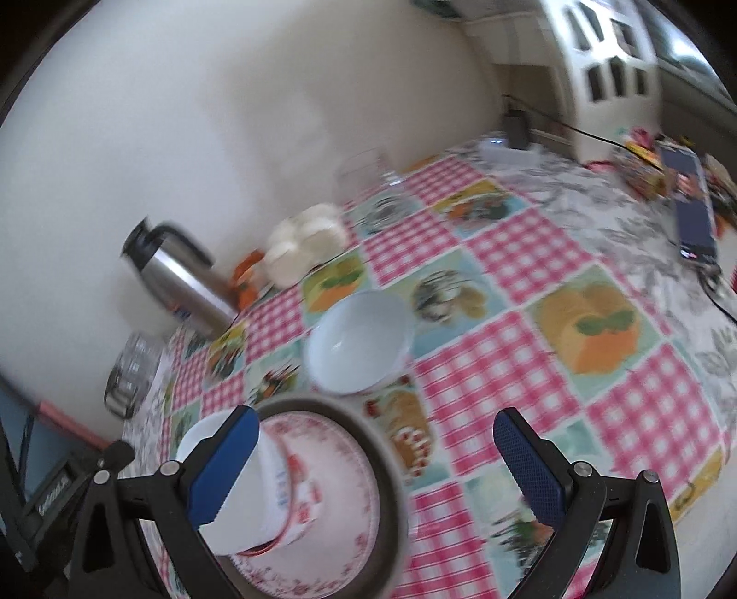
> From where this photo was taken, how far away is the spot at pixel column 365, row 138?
0.506m.
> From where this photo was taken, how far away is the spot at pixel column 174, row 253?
0.408m.
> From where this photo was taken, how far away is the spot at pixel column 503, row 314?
0.267m.
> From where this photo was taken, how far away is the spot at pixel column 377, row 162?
0.359m.
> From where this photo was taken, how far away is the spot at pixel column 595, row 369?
0.193m.
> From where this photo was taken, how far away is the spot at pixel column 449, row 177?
0.446m.
